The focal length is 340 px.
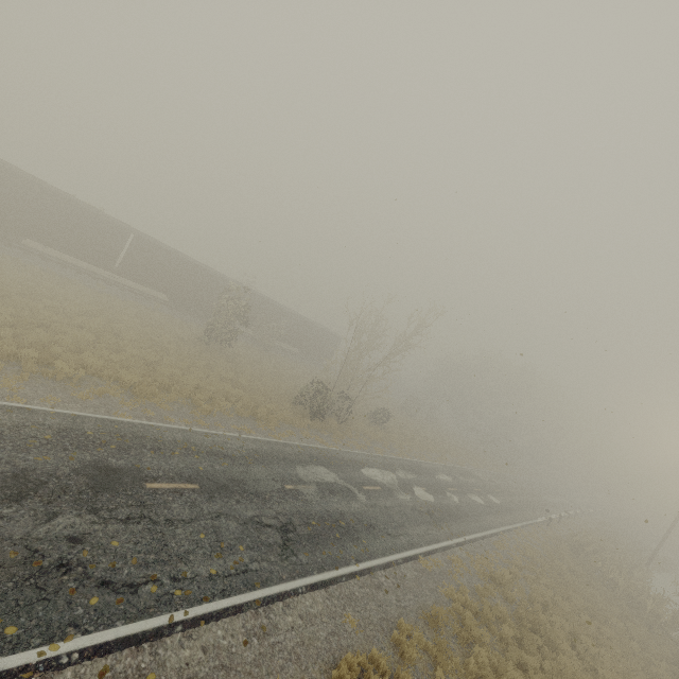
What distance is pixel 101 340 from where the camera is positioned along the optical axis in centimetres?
1744

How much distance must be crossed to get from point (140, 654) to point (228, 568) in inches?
97.2

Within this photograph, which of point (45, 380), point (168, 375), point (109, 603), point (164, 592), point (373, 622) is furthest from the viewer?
point (168, 375)

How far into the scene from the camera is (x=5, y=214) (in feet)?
72.0

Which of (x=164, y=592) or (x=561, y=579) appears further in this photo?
(x=561, y=579)

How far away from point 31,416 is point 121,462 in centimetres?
284

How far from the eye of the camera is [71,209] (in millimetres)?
23906

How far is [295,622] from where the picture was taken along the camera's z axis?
798 centimetres

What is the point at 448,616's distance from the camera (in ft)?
35.9

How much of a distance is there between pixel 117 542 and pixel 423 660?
8229 mm

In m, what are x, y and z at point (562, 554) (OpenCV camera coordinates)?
(14.94, 14.38, 22.72)

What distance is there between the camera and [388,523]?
14477 mm

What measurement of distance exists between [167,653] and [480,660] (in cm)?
859

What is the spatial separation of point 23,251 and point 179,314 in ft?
37.0

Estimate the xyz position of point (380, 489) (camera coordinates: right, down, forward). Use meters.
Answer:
(2.08, 7.66, 17.33)

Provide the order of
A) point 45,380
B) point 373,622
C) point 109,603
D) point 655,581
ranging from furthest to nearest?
point 655,581
point 45,380
point 373,622
point 109,603

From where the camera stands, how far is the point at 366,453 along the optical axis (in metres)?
22.1

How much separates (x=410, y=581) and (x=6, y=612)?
428 inches

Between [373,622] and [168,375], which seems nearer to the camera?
[373,622]

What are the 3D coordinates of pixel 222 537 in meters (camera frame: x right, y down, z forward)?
(-3.09, 5.21, 8.95)

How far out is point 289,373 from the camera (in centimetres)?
3328
